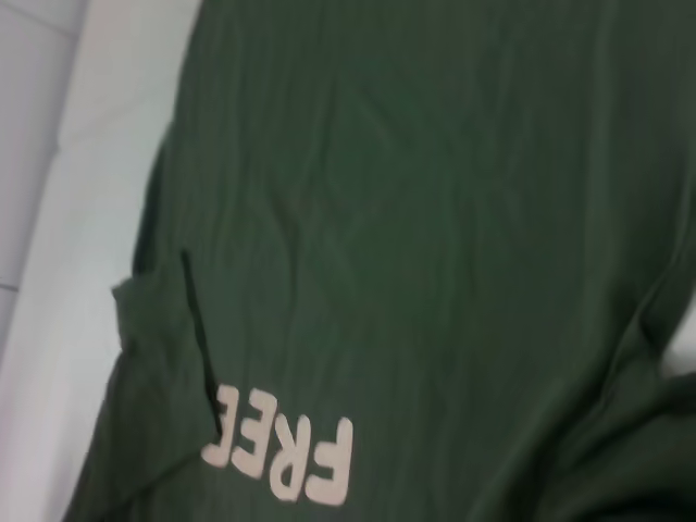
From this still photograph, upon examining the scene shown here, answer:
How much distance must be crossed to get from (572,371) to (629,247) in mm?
56

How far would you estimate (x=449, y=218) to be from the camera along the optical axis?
35.2cm

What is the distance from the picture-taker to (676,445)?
0.767ft

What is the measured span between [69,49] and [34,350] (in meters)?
0.46

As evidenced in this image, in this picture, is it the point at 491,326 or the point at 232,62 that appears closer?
the point at 491,326

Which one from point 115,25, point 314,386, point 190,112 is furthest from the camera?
point 115,25

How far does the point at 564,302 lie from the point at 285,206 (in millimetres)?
234

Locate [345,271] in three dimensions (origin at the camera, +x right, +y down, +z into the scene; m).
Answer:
(-0.006, 0.005, 0.402)

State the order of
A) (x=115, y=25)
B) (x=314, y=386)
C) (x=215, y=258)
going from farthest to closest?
(x=115, y=25) → (x=215, y=258) → (x=314, y=386)

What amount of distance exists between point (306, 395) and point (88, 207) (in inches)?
19.57

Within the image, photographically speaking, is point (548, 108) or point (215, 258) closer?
point (548, 108)

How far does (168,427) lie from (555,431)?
0.33 meters

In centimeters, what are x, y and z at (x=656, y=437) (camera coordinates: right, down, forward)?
(10.9, 6.3, 24.0)

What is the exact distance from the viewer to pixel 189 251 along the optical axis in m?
0.55

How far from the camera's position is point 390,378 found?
0.35m

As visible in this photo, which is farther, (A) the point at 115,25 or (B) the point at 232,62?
(A) the point at 115,25

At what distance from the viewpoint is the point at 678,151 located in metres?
0.27

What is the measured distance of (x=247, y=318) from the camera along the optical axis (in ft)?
1.53

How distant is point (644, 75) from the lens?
0.29 meters

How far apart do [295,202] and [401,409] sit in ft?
0.59

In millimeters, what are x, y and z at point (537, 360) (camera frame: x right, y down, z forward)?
(81, 43, 292)

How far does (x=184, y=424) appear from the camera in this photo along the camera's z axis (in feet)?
1.60

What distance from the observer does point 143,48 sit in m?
0.77
